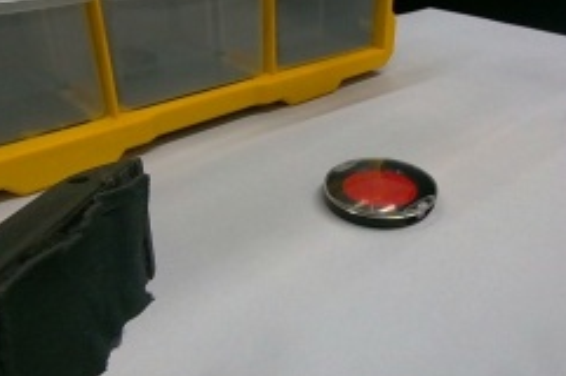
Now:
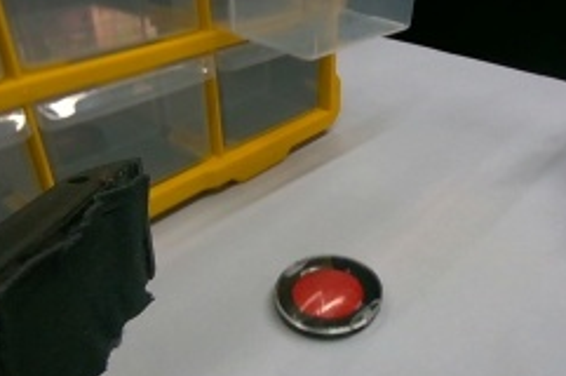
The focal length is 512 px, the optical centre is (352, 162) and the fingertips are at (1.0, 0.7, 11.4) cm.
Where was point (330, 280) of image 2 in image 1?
[383, 176]
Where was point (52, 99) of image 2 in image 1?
out of view
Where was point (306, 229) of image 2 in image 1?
[355, 144]
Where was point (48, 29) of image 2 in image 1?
out of view
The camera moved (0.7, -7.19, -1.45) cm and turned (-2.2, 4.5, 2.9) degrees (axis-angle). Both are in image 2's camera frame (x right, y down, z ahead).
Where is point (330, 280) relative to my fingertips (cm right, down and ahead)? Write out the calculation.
In image 1: (383, 176)
Lens distortion: small
Corrected for the turn = (383, 176) rotated by (2.2, -4.5, -2.9) degrees = (343, 156)
Shift in y = 156 − 280 = -124 px
Pixels from centre = 156 − 162 = -6 px
Depth = (focal length × move down − pixels from centre × move ahead) ÷ shift = (512 × (-7.19) − (-6) × (-1.45)) ÷ (-124) = (-3681.28 − 8.7) ÷ (-124) = -3689.98 ÷ (-124) = 29.8 cm
Right of the camera = (x − centre x) × depth ÷ focal length = (330 − 352) × 29.8 ÷ 512 = -1.3 cm
Down from the camera = (y − centre y) × depth ÷ focal length = (280 − 162) × 29.8 ÷ 512 = 6.9 cm
From the fingertips = (right, down, depth) − fingertips = (-1.3, 6.9, 29.8) − (1.0, 0.7, 11.4) = (-2.3, 6.2, 18.4) cm
Would closing now pinch that exact spot? no
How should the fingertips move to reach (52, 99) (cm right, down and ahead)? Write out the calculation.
In image 1: out of view, so can't triangulate
Depth ≈ 26.8 cm
Right of the camera = (x − centre x) × depth ÷ focal length = (52 − 352) × 26.8 ÷ 512 = -15.7 cm
Down from the camera = (y − centre y) × depth ÷ focal length = (99 − 162) × 26.8 ÷ 512 = -3.3 cm
From the fingertips = (right, down, depth) − fingertips = (-15.7, -3.3, 26.8) − (1.0, 0.7, 11.4) = (-16.7, -4.0, 15.4) cm
Would closing now pinch that exact spot? no
